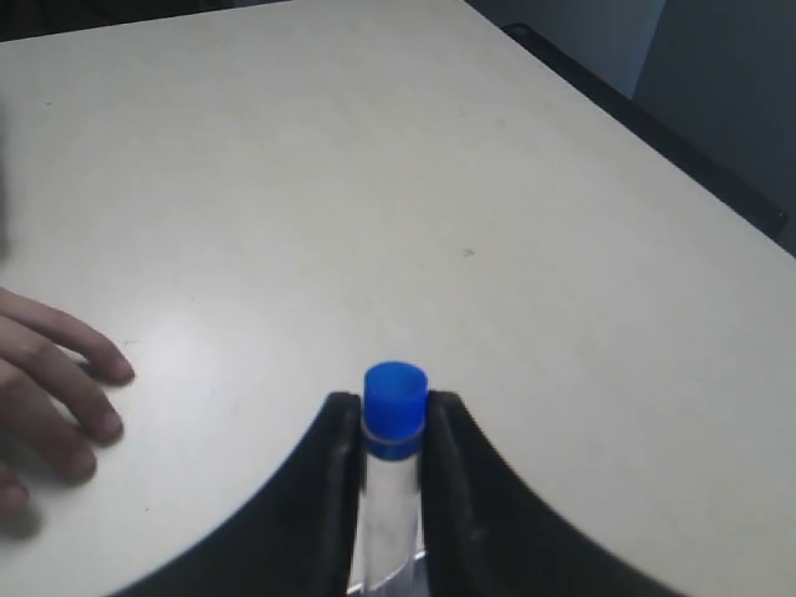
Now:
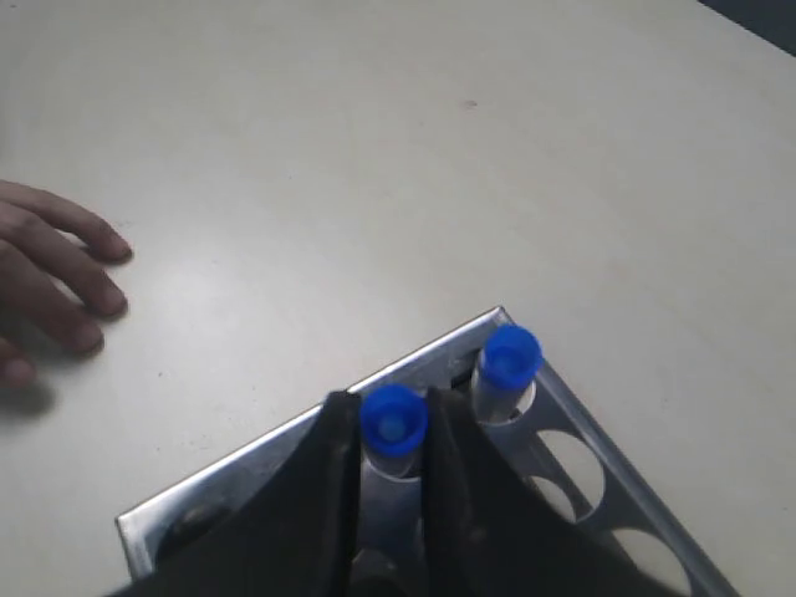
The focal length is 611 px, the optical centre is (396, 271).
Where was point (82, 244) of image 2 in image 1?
[84, 361]
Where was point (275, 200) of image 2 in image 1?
[273, 330]
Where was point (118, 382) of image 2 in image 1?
[107, 510]
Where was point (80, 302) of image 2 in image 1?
[77, 424]
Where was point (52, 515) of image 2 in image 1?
out of view
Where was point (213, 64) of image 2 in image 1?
[227, 185]
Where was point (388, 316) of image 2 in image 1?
hidden
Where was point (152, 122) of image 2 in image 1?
[165, 240]
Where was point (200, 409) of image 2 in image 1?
hidden
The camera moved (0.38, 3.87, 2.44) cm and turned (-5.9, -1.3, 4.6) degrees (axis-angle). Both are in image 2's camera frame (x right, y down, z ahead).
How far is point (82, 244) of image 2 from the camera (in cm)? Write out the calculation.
Same point in image 1: (84, 361)
Lens distortion: small
Without the rotation = (84, 361) rotated by (5.9, 1.3, -4.6) degrees = (110, 320)
Parallax in y = 320 - 244 = 76 px
Pixels from centre = 320 - 271 = 49 px
Depth = (focal length * move down - pixels from centre * move ahead) / parallax = (611 * 3.87 - 49 * 2.44) / 76 = (2364.57 - 119.56) / 76 = 2245.01 / 76 = 29.5 cm
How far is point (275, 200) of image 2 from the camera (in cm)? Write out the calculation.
Same point in image 1: (273, 330)
Lens distortion: small
Without the rotation = (273, 330) rotated by (5.9, 1.3, -4.6) degrees = (291, 276)
Parallax in y = 276 - 200 = 76 px
Pixels from centre = 276 - 271 = 5 px
Depth = (focal length * move down - pixels from centre * move ahead) / parallax = (611 * 3.87 - 5 * 2.44) / 76 = (2364.57 - 12.2) / 76 = 2352.37 / 76 = 31.0 cm
